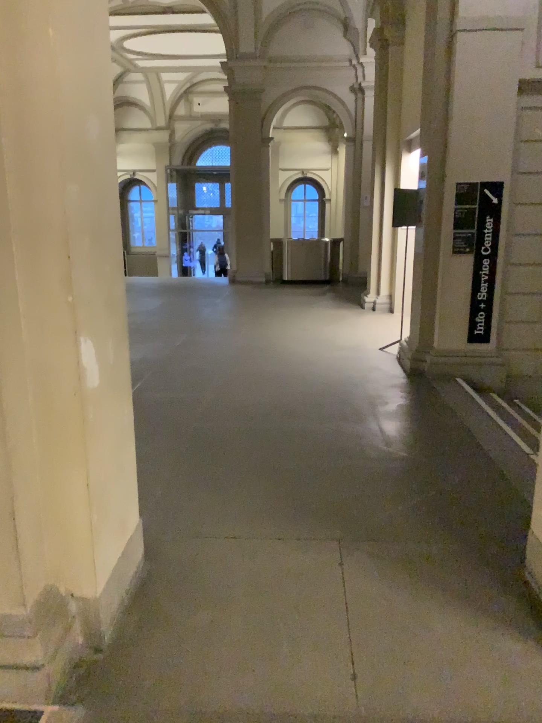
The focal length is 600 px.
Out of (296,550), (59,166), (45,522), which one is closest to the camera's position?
(59,166)

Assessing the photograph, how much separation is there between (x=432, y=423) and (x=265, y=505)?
1.79m

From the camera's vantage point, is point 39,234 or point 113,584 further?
point 113,584

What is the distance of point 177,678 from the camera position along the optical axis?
2074mm

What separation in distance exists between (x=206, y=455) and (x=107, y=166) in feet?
7.22

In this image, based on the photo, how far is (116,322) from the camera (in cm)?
236

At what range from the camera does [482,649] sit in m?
2.20

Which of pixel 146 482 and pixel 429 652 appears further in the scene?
pixel 146 482

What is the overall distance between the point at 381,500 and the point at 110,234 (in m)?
2.05

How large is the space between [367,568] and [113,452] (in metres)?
1.27

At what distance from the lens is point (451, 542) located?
2.92m

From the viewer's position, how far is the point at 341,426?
14.8ft

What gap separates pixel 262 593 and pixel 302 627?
0.88 feet

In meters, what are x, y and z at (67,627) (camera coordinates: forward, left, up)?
(2.07, 0.69, -0.94)

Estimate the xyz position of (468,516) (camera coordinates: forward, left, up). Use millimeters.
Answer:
(3150, -1039, -853)

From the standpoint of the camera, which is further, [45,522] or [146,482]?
[146,482]

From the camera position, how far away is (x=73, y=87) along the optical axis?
193cm

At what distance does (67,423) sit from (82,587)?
0.63 meters

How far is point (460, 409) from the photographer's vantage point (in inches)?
193

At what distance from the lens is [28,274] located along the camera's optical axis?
1898 mm

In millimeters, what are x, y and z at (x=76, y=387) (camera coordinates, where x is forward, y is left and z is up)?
(2012, 646, -111)

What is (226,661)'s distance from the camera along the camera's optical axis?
215 centimetres

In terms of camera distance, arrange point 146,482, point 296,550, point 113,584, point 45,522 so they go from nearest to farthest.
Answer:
point 45,522
point 113,584
point 296,550
point 146,482
